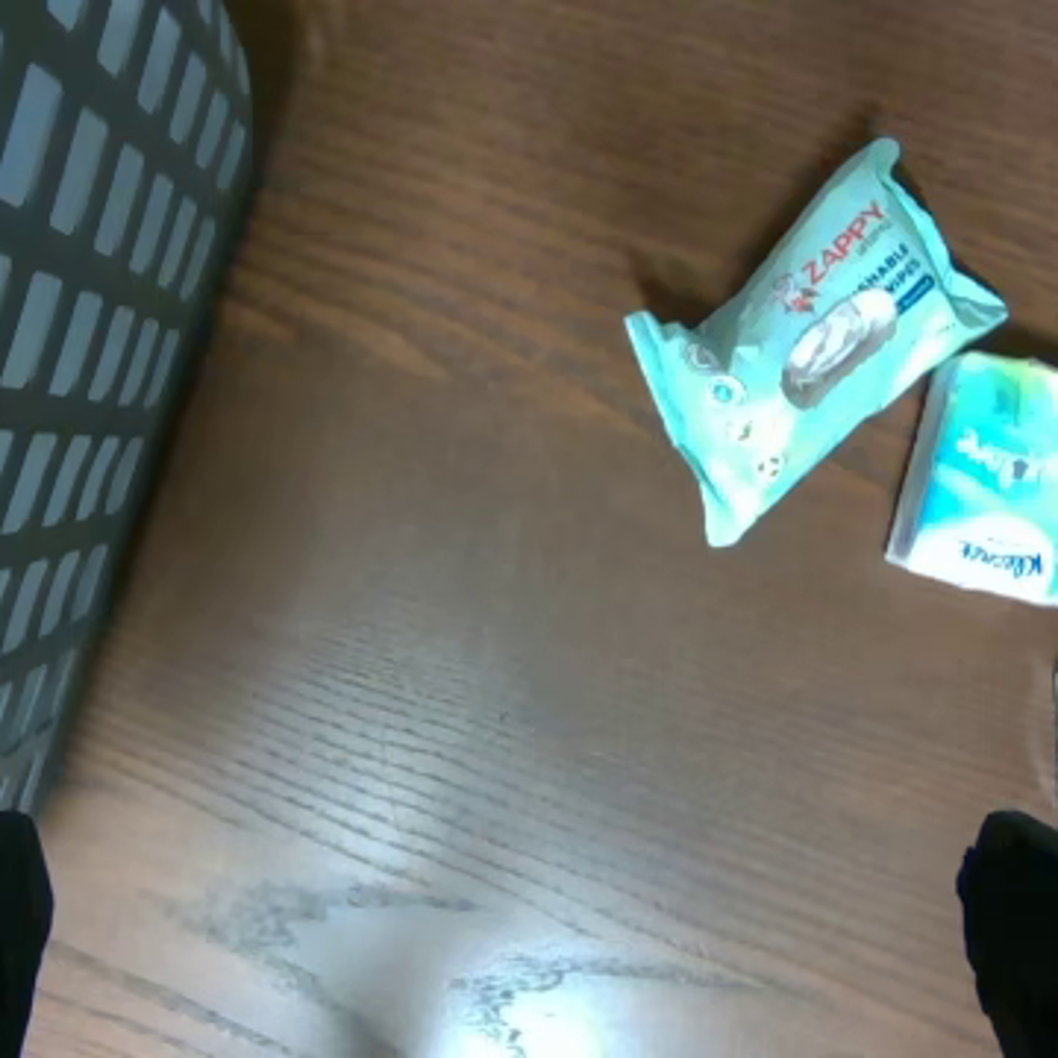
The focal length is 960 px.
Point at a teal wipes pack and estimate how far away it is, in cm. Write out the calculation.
Position in the image: (856, 310)
Edge pixels: (671, 437), (943, 242)
Size in pixels = √((943 − 671)² + (437 − 242)²) = 335 px
True size ≈ 10.3 cm
Depth = focal length × true size ÷ size in pixels = 960 × 10.3 ÷ 335 = 29.5 cm
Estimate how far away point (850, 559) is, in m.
0.34
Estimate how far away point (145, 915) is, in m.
0.36
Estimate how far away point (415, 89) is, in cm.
34.2
